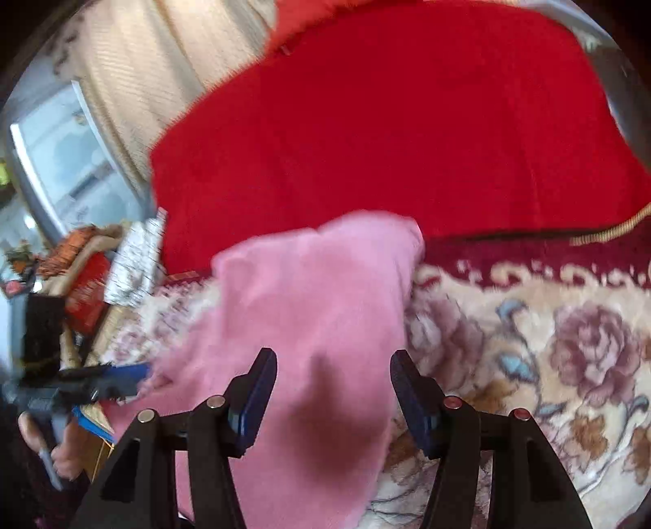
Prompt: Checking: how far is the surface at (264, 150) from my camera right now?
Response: about 47.6 cm

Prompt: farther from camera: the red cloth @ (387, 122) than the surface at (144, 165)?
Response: no

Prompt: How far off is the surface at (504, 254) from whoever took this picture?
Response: about 27.6 cm

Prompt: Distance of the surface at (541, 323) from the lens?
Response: about 18.8 cm

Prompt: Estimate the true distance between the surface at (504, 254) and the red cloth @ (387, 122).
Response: about 28.4 cm

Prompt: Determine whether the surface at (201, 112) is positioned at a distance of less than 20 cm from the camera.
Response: no

